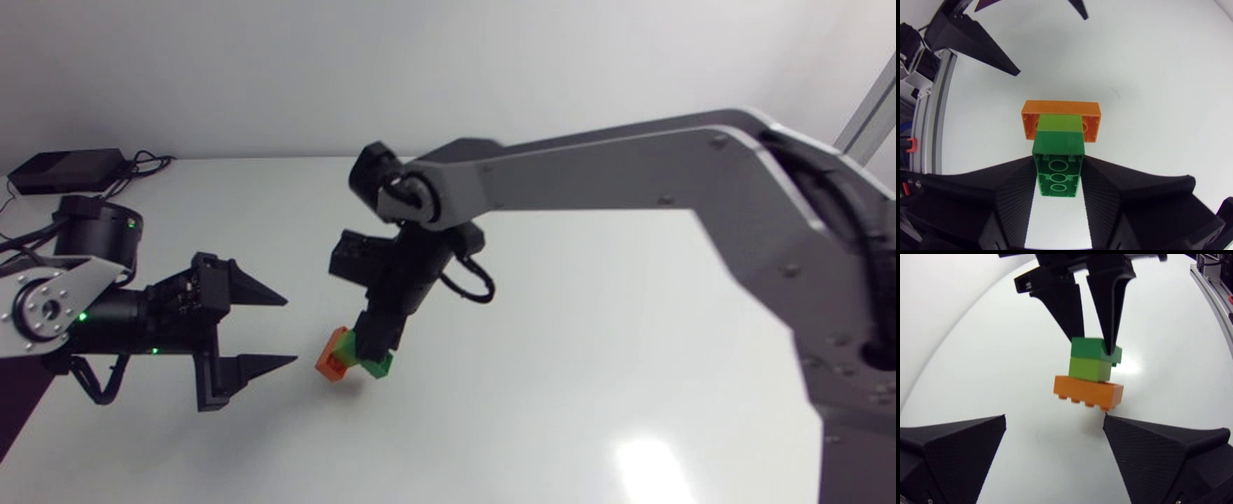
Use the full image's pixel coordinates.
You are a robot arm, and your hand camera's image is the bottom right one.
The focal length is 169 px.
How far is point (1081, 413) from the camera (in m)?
0.224
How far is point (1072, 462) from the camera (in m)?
0.189
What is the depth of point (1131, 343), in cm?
26.1
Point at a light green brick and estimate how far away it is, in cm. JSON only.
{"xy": [1089, 368], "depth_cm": 14.7}
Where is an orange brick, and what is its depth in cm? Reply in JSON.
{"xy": [1089, 393], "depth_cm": 14.6}
